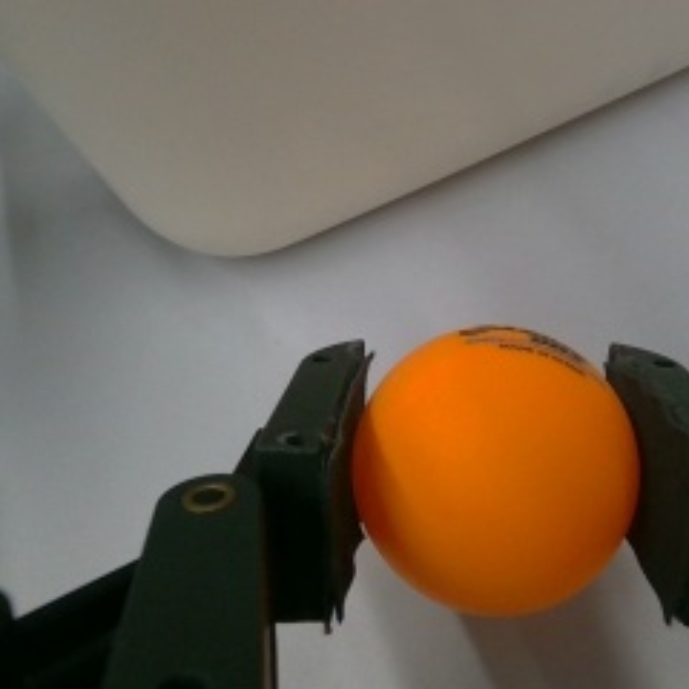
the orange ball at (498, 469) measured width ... 3 centimeters
